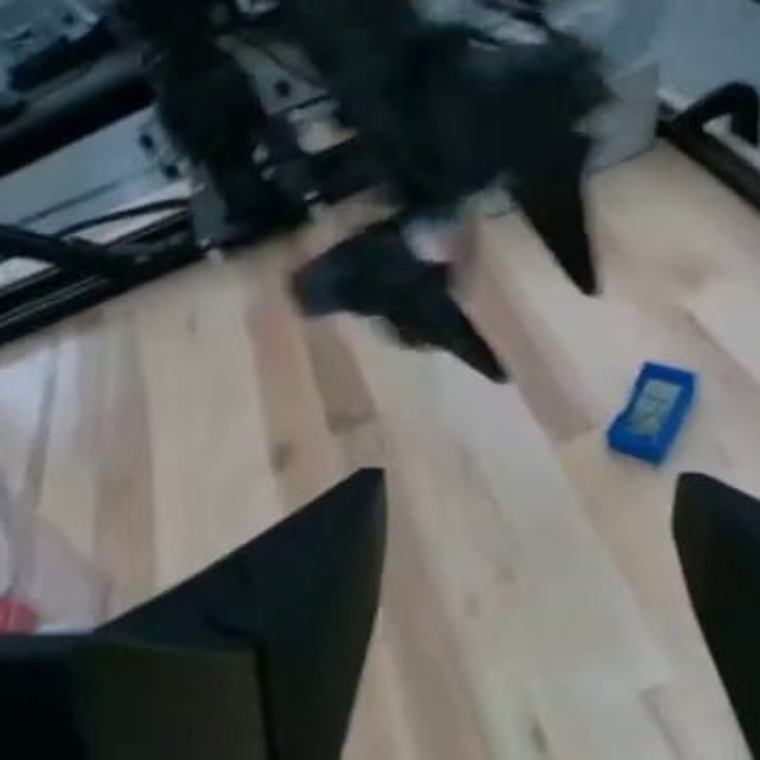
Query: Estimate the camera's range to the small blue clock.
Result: 16.0 inches
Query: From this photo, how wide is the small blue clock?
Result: 1.3 inches
